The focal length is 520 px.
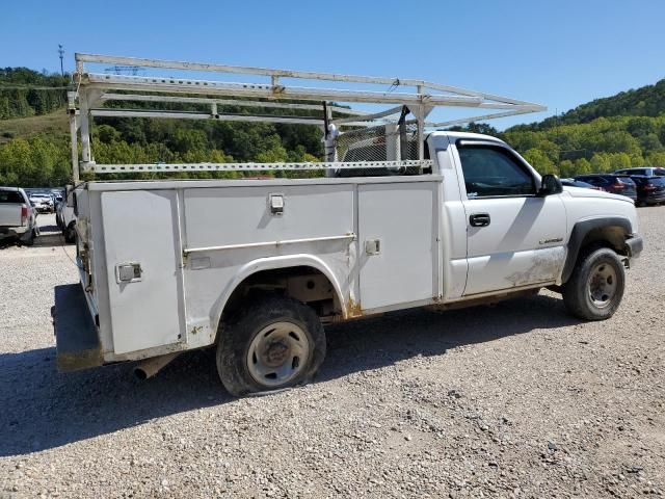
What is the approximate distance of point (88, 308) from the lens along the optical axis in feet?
14.3

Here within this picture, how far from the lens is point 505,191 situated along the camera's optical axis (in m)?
5.41

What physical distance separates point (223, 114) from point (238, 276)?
7.17 feet

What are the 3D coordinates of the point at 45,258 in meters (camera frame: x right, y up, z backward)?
(-7.29, -0.22, -13.19)

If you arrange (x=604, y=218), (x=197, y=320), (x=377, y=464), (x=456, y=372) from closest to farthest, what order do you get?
(x=377, y=464)
(x=197, y=320)
(x=456, y=372)
(x=604, y=218)

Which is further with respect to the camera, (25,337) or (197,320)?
(25,337)

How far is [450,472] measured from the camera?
308cm

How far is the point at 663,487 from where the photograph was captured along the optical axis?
290 cm

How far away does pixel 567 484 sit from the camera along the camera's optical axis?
2936 mm

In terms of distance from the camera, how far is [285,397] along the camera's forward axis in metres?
4.13

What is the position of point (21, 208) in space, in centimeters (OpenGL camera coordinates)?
(-930, 123, -1552)

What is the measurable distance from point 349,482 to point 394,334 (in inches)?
111

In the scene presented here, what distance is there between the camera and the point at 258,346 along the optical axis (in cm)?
414

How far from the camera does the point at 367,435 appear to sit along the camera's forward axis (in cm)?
354

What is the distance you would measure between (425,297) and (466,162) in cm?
145

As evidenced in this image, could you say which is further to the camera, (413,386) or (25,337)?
(25,337)

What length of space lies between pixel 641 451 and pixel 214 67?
3.95 meters

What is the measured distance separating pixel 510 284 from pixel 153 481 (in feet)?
12.7

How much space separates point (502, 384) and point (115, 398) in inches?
126

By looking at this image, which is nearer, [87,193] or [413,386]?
[87,193]

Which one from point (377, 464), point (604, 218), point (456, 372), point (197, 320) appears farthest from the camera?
point (604, 218)

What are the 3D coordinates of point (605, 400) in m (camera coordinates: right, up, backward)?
(2.10, -1.16, -3.99)

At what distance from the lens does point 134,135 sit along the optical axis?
579cm
